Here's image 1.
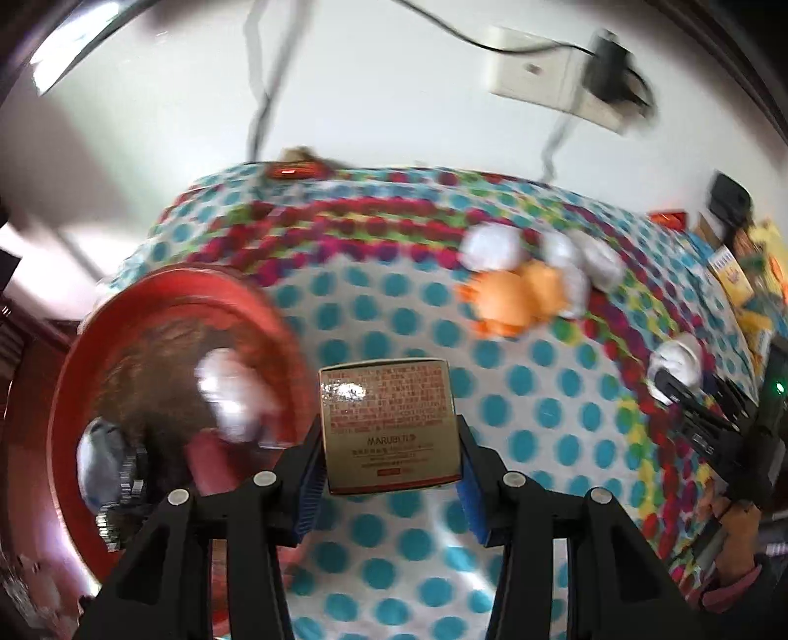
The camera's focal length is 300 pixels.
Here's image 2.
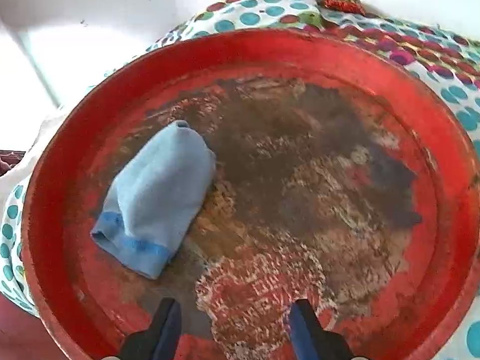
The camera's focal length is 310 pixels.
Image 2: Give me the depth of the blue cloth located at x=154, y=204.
0.184 meters
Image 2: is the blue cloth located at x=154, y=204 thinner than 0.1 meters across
yes
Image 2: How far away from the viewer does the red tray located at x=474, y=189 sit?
0.151 meters
